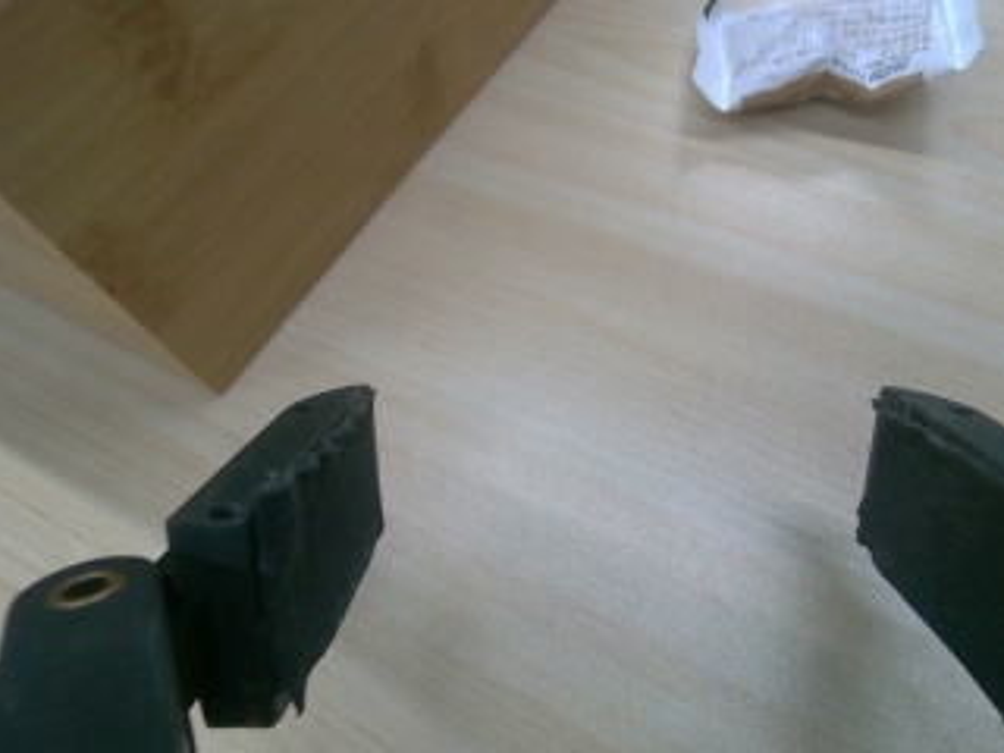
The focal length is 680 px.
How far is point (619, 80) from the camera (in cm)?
17.9
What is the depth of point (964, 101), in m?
0.17
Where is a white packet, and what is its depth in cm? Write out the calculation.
Location: (785, 51)
Endpoints: (701, 54), (977, 54)
Span in the image = 977 - 701 = 276 px
Physical span ≈ 5.9 cm
Depth = focal length × physical span / span in the image = 680 × 5.9 / 276 = 14.5 cm
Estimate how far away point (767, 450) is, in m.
0.13
